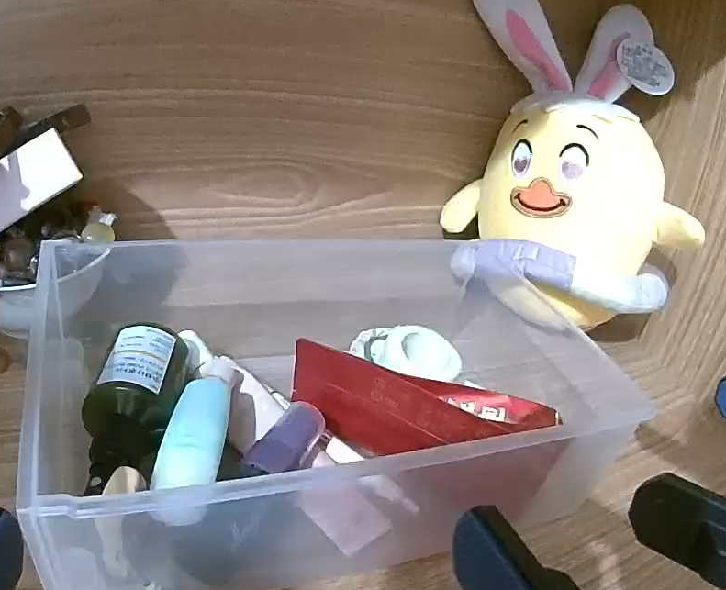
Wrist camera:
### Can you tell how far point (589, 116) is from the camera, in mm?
380mm

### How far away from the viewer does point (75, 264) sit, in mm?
249mm

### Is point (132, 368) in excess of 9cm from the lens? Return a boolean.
True

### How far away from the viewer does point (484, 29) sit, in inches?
16.6in

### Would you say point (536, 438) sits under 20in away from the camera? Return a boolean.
True

